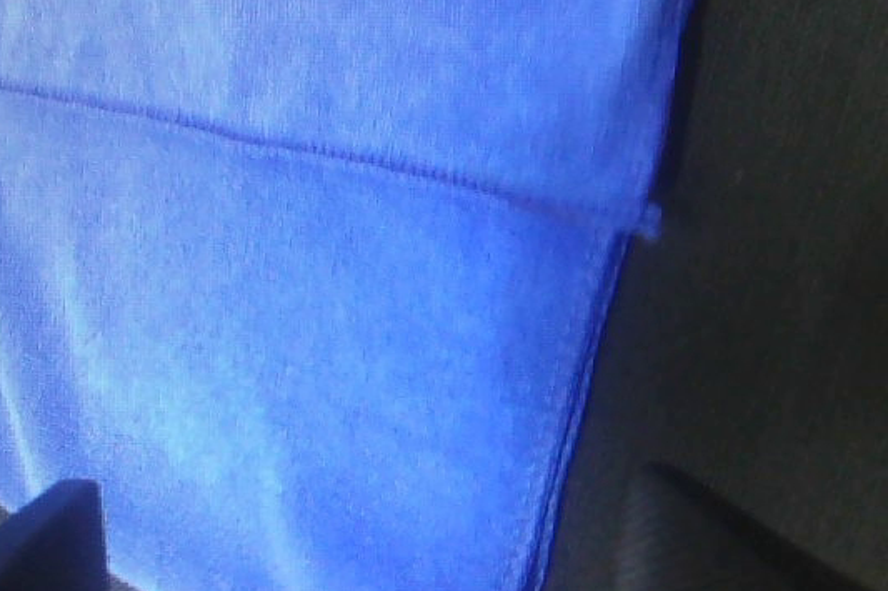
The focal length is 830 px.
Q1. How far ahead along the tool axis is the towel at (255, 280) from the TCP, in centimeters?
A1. 10.5

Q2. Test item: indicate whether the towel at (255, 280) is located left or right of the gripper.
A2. left

